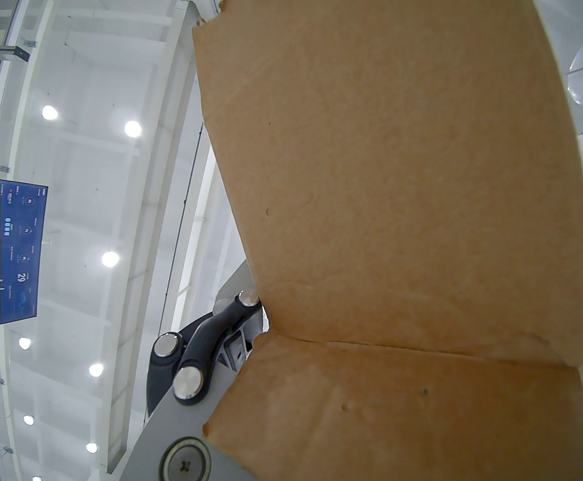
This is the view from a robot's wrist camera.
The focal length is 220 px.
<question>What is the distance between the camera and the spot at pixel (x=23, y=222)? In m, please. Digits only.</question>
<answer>2.311</answer>
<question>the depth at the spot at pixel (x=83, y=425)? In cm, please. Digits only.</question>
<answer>519.7</answer>
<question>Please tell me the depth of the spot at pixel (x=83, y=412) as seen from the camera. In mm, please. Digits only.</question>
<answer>5177</answer>
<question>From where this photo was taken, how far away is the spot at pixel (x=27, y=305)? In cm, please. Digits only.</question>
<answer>244.6</answer>
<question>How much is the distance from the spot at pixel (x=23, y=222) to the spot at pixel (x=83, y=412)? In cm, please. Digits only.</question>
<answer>560.6</answer>
